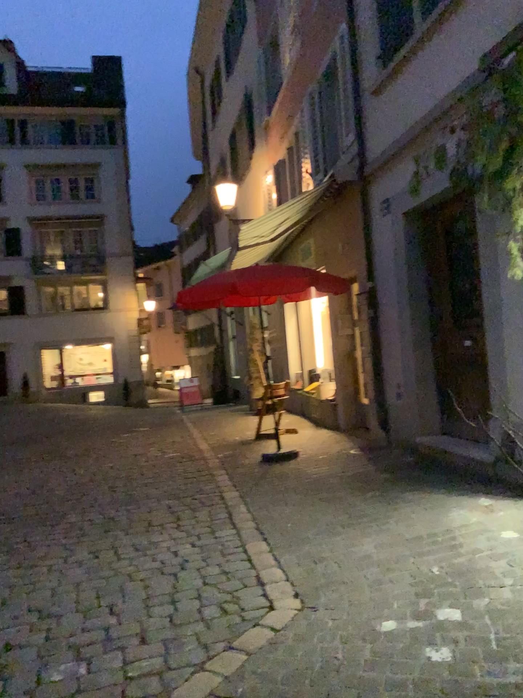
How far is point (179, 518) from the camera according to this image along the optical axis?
444cm

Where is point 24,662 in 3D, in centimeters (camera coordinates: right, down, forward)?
(-104, 141, 255)

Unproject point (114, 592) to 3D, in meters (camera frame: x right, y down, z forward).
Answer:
(-0.81, 1.39, 3.22)

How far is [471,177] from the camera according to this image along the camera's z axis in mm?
3775

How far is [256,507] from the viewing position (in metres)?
4.48

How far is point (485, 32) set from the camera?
13.4 feet

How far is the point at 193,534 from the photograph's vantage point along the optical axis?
405 cm

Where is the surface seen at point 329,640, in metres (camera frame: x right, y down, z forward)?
(0.30, 1.28, 2.48)

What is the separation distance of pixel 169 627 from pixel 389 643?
41.1 inches

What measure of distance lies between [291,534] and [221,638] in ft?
4.14

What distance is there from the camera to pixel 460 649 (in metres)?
2.30

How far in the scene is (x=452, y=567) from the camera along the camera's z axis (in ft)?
9.92

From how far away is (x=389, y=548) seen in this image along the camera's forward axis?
11.1 ft

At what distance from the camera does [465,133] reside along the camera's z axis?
3.83 metres

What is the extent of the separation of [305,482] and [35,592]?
7.85 ft
